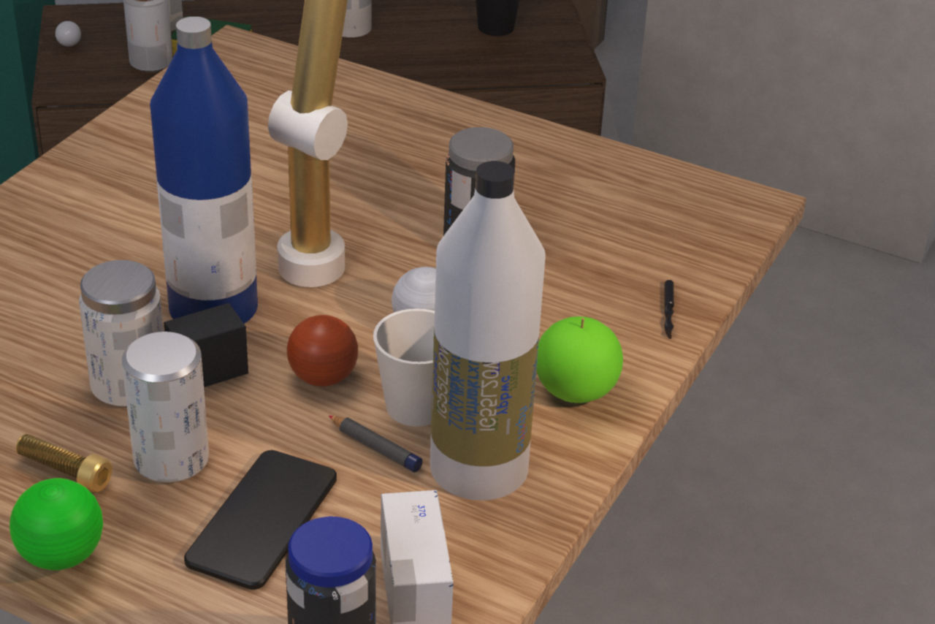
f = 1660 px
Taking the jar seen at 331,573 as the reference, how far behind it is the bolt seen at 67,462 in depth in meters? Roughly is fine.

0.2 metres.

Camera distance of the spot at pixel 305,240 in meters? Roughly is fine.

1.7 metres.

What is the distance between the camera and the phone seen at 260,519 in meters? Roughly is fine.

1.4 metres.

From this vantage point, how far off is the spot at pixel 538,322 in meters? Roughly is fine.

1.4 metres.

Please report the distance between the lens and the spot at pixel 761,331. (Unit: meters) Roughly is fine.

3.1 metres.

